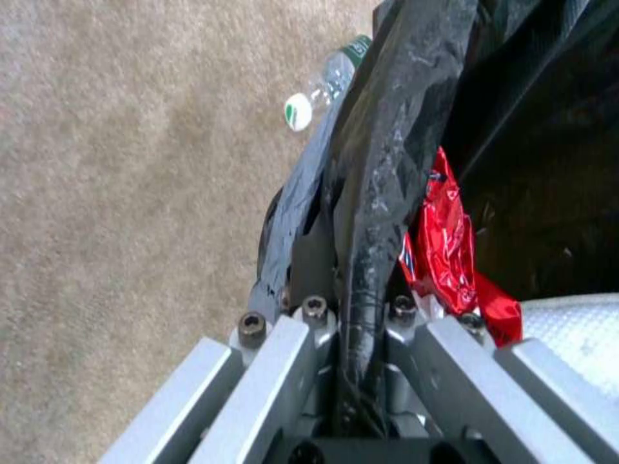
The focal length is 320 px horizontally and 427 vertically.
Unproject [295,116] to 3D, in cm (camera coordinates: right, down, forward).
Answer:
(-1.6, -10.6, 39.0)

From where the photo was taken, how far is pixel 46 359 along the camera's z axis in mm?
262

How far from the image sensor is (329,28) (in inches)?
19.08

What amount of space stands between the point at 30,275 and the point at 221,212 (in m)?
0.170

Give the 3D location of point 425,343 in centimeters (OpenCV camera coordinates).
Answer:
(3.0, 2.1, 8.0)

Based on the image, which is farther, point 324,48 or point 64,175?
point 324,48

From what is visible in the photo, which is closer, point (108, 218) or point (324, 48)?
point (108, 218)

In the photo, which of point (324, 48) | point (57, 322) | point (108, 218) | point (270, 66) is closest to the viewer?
point (57, 322)

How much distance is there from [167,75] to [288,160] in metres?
0.158

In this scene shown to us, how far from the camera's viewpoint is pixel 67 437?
10.52 inches

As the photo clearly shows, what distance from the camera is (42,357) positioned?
26.1cm

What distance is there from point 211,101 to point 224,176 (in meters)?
0.068

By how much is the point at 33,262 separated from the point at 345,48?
385mm

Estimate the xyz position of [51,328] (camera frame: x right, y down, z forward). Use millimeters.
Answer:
(-219, 62, 267)

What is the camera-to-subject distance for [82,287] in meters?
0.282

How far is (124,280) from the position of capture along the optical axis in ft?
0.981

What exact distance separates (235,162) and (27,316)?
0.717 feet

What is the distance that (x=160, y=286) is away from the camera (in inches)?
12.37

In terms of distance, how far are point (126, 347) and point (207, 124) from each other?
195 millimetres

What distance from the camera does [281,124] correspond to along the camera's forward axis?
1.362 feet

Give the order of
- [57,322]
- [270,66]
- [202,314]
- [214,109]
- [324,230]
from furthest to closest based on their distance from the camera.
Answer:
[270,66], [214,109], [202,314], [57,322], [324,230]

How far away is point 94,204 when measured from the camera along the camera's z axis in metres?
0.294

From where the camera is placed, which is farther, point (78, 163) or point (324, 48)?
point (324, 48)
